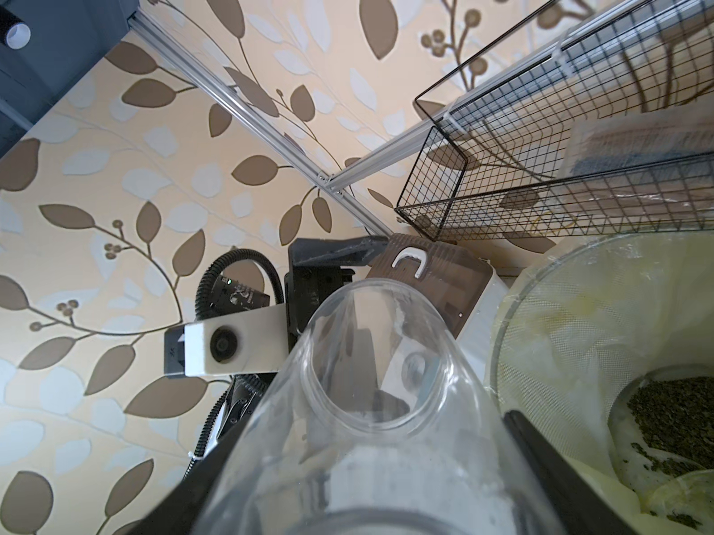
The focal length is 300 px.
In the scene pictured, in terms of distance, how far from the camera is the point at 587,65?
0.935 feet

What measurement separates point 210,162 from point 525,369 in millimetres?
795

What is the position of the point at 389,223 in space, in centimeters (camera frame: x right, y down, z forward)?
(10.6, -13.0, 92.6)

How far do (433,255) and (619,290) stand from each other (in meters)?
0.355

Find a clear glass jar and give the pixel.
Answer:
(371, 417)

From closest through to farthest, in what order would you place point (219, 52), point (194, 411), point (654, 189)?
point (654, 189)
point (219, 52)
point (194, 411)

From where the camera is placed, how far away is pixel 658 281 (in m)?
0.288

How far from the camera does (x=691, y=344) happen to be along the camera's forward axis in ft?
1.097

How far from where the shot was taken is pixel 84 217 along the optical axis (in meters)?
0.672

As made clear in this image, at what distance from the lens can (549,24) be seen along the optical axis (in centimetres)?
29.0

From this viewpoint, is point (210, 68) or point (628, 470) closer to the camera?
point (628, 470)

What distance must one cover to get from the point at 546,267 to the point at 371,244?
0.794 feet

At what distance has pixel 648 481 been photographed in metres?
0.366

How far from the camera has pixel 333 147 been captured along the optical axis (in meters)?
0.723

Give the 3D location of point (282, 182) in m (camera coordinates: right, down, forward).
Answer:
(-0.206, -0.225, 0.856)

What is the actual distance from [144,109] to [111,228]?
265 mm

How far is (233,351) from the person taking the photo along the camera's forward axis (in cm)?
22.7

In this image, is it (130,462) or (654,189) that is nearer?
(654,189)

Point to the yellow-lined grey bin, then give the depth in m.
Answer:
(500, 334), 0.345 m
